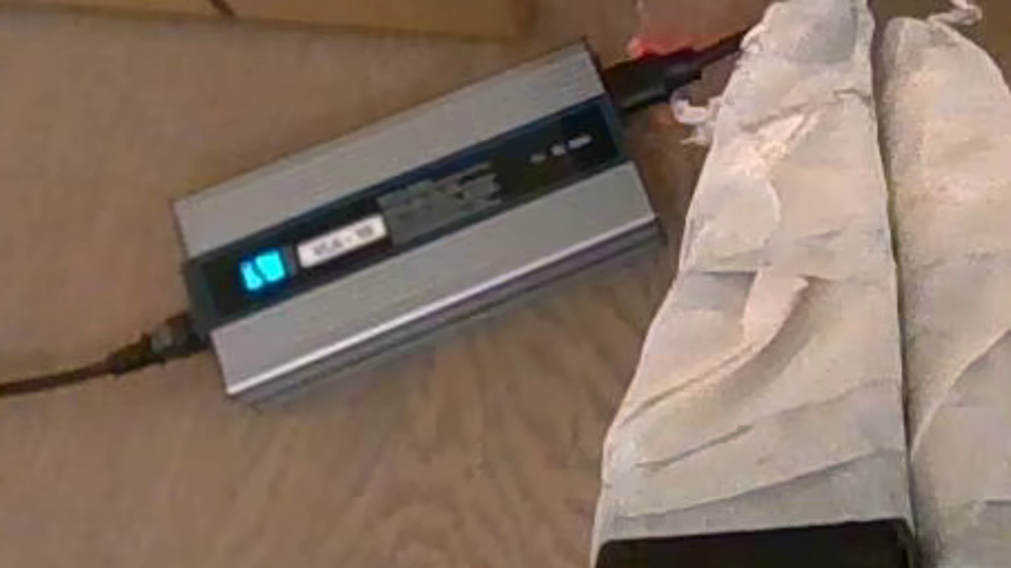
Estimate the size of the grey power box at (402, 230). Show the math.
Physical size ≈ 22.2 cm
Edge pixels: (191, 313), (624, 143)
Size in pixels = sqrt((624 - 191)^2 + (313 - 143)^2) = 465 px
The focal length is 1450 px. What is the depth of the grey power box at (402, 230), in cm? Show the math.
Depth = focal length * physical size / size in pixels = 1450 * 22.2 / 465 = 69.2 cm
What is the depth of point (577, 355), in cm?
73.4
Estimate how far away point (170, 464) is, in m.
0.723
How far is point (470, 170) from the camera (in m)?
0.713
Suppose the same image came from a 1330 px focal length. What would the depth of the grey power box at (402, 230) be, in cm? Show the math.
Depth = focal length * physical size / size in pixels = 1330 * 22.2 / 465 = 63.5 cm
